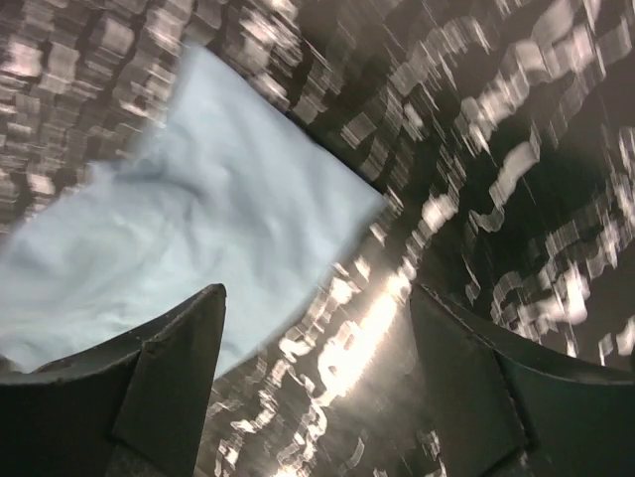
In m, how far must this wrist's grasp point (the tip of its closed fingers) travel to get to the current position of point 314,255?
0.21

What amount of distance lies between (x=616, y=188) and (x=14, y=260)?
59.3 centimetres

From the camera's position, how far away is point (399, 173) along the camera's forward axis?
1.090 ft

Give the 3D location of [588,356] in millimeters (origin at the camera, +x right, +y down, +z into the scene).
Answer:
(213, 90, 306)

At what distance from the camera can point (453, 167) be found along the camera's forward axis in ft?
1.05

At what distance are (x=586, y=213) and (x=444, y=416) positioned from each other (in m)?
0.26

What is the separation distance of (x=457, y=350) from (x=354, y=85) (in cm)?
28.5

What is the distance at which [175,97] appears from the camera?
0.38 meters

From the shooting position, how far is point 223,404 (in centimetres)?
39.8

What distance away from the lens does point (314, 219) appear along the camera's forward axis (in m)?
0.35

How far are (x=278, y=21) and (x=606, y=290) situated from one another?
35.6 cm

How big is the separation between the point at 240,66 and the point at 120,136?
0.15 metres

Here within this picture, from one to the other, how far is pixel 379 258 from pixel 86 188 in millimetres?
324

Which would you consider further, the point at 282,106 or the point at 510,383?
the point at 282,106

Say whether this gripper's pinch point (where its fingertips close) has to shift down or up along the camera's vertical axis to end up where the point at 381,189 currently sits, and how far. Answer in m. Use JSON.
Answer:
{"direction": "up", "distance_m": 0.066}

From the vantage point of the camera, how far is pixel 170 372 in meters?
0.10

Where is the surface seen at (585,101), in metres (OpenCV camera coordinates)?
(0.201, -0.107, 0.292)

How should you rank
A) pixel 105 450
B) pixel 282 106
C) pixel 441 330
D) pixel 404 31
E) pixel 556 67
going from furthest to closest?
pixel 282 106
pixel 404 31
pixel 556 67
pixel 441 330
pixel 105 450

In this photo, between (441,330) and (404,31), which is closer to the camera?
(441,330)

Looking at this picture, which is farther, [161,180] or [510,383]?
[161,180]

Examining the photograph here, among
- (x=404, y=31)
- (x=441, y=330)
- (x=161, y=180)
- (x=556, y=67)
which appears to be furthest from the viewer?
(x=161, y=180)

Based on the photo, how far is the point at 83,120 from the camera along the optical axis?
413 mm

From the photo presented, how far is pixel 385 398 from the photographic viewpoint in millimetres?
352

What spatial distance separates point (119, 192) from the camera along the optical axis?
1.340 feet

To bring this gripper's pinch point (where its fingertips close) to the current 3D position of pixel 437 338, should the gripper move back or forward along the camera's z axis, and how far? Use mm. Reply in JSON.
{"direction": "back", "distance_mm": 27}

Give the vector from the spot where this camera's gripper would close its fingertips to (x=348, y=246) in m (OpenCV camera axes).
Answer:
(0.026, -0.016, 0.200)

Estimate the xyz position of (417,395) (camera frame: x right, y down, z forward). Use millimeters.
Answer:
(85, 136, 345)
